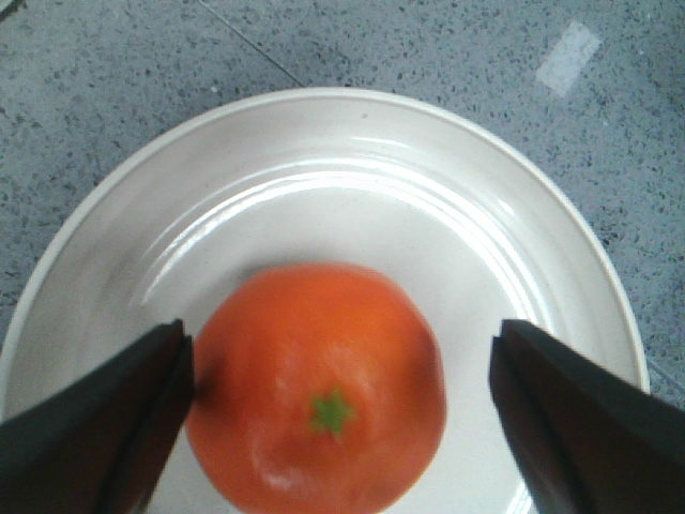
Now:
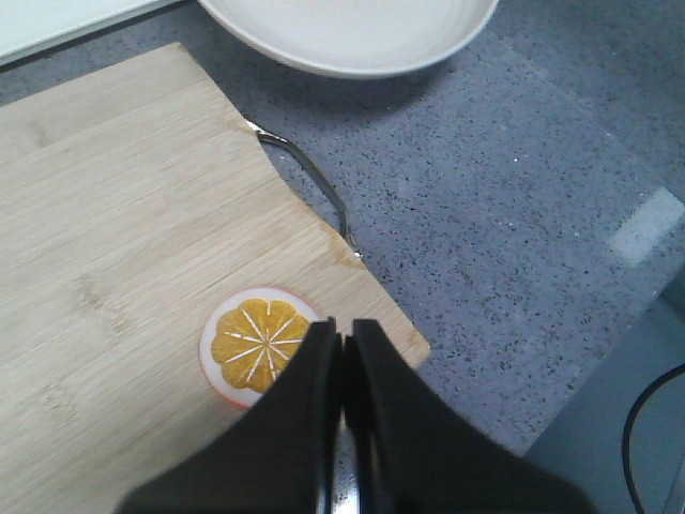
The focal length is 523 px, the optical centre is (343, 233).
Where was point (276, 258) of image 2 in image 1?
out of view
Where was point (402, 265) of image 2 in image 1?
out of view
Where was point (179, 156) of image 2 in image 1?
out of view
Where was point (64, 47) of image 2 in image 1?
out of view
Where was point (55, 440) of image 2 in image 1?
out of view
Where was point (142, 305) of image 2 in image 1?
out of view
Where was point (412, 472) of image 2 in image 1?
on the gripper
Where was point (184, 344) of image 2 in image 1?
out of view
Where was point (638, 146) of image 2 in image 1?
[659, 335]
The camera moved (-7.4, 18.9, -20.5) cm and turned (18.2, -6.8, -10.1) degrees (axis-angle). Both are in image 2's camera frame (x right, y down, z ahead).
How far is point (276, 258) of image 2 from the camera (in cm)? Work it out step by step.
In image 1: out of view, so can't triangulate
Depth ≈ 27.0 cm
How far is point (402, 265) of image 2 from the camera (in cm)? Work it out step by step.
In image 1: out of view, so can't triangulate
Depth ≈ 29.9 cm
